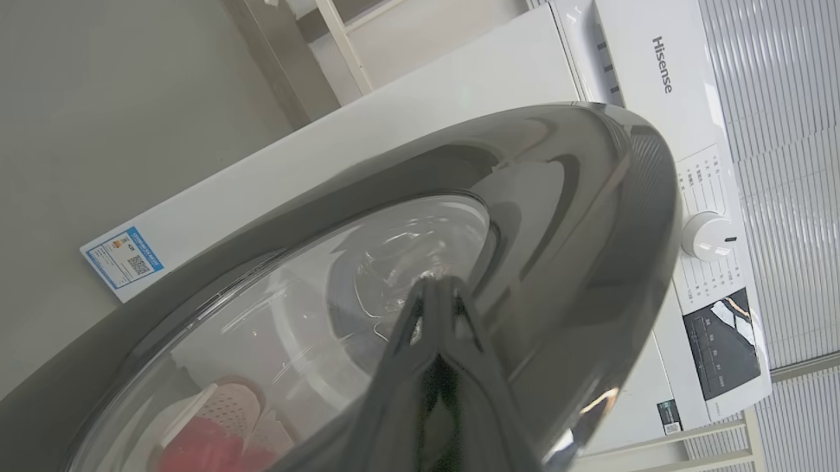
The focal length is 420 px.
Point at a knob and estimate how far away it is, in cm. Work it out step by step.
Position in the image: (708, 239)
Edges: (698, 258), (720, 214)
Size in the image = √((720 - 698)² + (258 - 214)²) = 49 px
Actual size ≈ 4.8 cm
Distance = focal length · actual size / size in the image = 420 · 4.8 / 49 = 41.1 cm
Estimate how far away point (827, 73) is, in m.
0.892
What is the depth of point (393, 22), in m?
0.922
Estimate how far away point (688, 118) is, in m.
0.365
